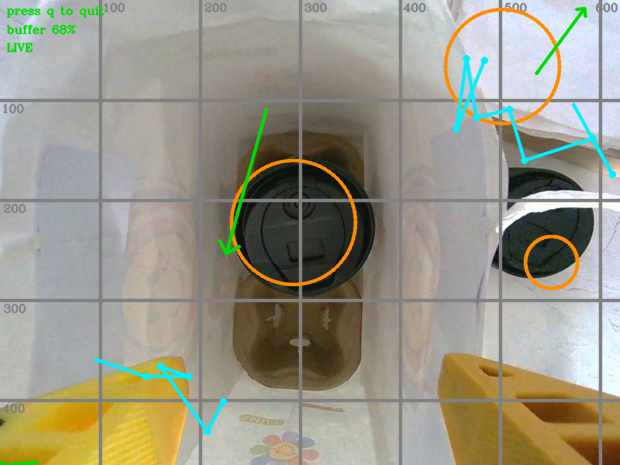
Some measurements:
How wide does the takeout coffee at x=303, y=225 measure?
The takeout coffee at x=303, y=225: about 8.5 cm.
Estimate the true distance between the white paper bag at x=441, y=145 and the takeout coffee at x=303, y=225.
Close to 10.4 cm.
